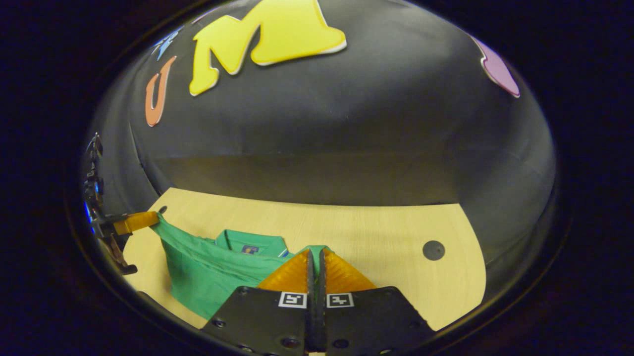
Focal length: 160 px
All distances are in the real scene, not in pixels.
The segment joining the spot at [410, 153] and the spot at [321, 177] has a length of 16.8 centimeters.
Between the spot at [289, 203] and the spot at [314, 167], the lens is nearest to the spot at [314, 167].
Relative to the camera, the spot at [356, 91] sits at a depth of 17.1 centimeters.
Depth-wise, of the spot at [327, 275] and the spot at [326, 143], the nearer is the spot at [327, 275].
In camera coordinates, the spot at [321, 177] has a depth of 29.7 centimeters.
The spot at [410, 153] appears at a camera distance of 22.2 centimeters.
